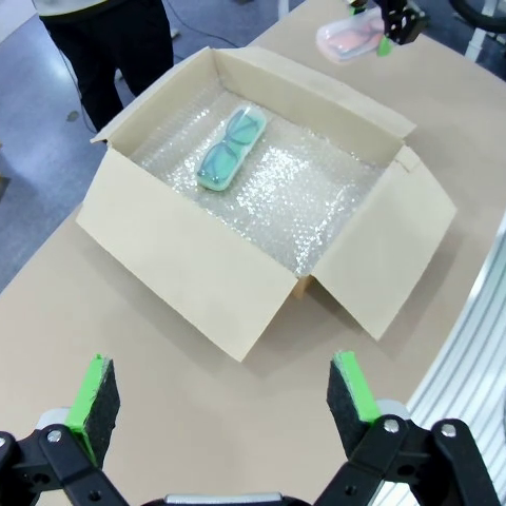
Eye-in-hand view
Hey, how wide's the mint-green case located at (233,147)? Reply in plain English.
My estimate is 5.0 centimeters.
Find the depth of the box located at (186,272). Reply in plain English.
Roughly 48.5 centimeters.
